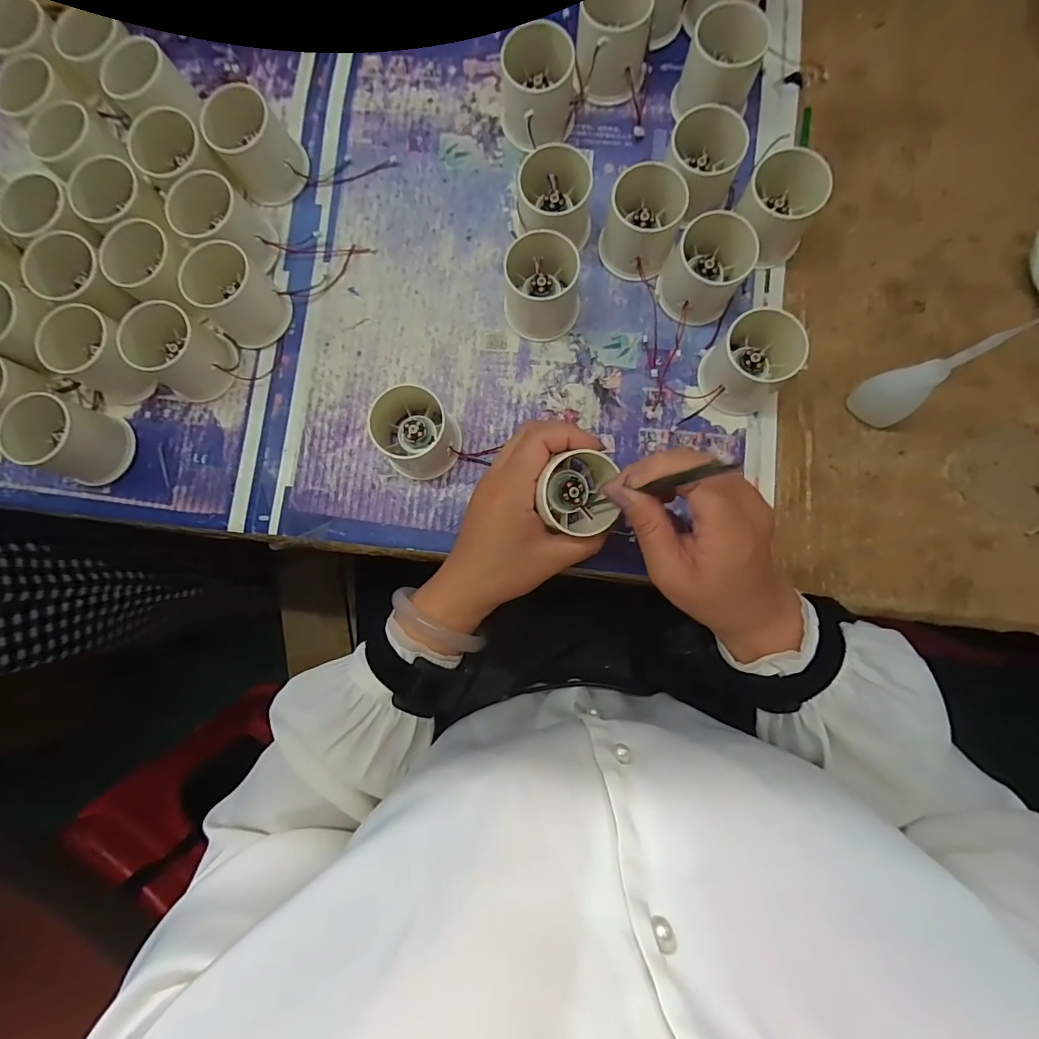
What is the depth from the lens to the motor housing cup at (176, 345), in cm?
34.5
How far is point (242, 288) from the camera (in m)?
0.32
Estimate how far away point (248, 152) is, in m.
0.33
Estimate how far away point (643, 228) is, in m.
0.32
